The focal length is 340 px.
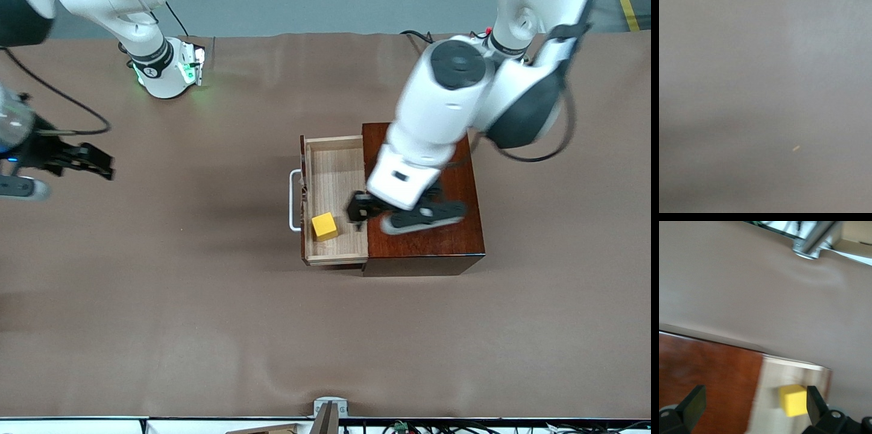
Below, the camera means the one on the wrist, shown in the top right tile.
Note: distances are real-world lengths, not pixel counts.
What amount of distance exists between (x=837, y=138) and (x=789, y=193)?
0.124 m

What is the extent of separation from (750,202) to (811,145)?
0.477 feet

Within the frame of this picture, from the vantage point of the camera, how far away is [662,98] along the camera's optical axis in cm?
57.8

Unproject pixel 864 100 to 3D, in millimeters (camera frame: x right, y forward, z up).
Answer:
(161, 556, 9)

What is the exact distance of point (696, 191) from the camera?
589mm

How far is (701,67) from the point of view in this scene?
569mm

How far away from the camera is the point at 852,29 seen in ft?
1.800

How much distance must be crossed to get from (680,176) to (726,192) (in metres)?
0.082

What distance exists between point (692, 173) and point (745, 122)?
0.128 meters

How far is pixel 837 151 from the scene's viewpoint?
566 millimetres

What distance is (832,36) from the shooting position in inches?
21.72

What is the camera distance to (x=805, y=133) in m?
0.567

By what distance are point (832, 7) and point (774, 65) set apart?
12.5cm

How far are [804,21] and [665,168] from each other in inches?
13.16

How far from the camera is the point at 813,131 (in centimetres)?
56.6

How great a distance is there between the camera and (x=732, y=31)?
56.1cm

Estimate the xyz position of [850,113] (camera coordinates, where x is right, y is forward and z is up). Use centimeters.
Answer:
(13.9, 56.0, -1.2)

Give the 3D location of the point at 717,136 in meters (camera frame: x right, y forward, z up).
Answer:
(-0.080, 0.578, -0.051)
